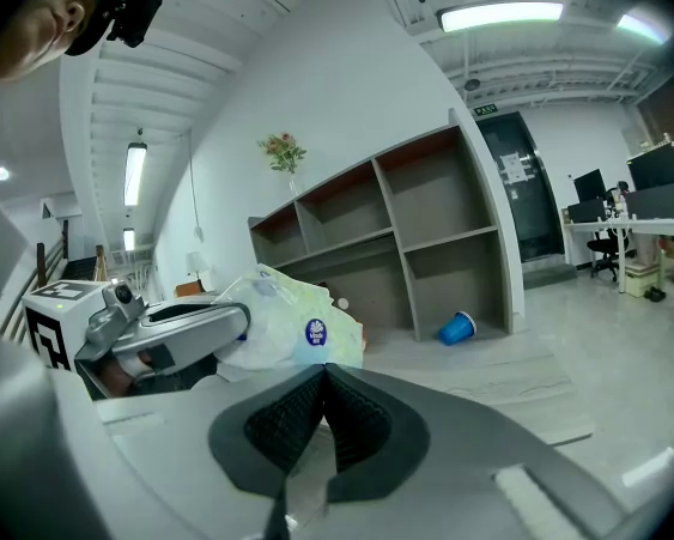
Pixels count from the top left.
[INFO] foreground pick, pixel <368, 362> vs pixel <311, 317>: pixel <311, 317>
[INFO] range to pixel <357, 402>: 0.07 m
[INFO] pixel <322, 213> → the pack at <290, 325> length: 0.67 m
